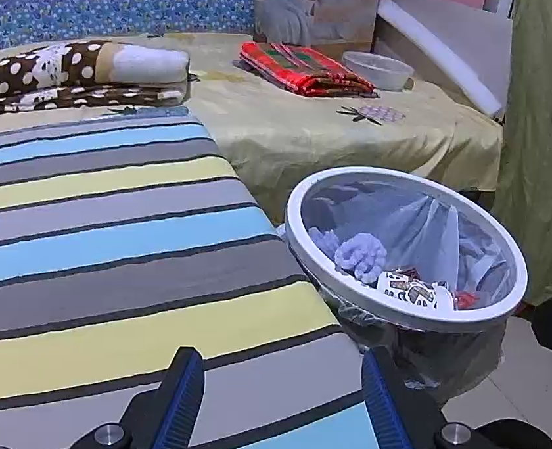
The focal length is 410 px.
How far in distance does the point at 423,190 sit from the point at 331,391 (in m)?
0.313

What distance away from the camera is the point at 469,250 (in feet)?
1.398

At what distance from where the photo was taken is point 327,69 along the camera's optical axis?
1.057m

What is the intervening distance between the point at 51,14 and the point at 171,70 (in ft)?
2.721

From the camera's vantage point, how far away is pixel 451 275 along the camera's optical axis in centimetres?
44.2

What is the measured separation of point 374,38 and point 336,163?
0.922 meters

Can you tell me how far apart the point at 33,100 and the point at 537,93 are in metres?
1.231

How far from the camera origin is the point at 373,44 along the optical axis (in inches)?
56.40

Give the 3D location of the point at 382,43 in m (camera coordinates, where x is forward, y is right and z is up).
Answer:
(1.394, 0.399, 0.695)

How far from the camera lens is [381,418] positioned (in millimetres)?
89

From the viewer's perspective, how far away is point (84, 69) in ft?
2.378

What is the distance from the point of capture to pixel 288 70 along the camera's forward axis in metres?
0.983

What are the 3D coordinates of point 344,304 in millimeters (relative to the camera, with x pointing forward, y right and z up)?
(291, 51, -59)

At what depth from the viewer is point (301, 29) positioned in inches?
50.14

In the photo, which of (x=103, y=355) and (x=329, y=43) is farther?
(x=329, y=43)

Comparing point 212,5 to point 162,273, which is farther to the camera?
point 212,5

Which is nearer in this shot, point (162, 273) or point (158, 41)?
point (162, 273)
